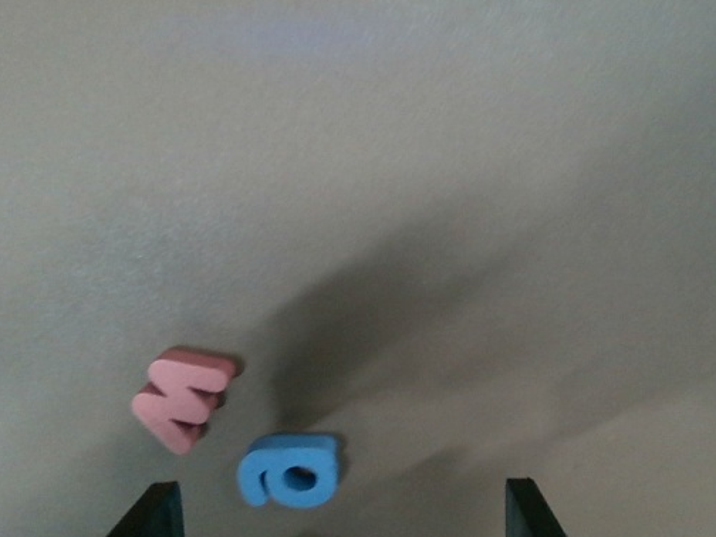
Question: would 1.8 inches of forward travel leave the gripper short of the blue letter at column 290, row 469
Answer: nope

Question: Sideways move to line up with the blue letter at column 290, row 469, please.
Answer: 0.8 inches left

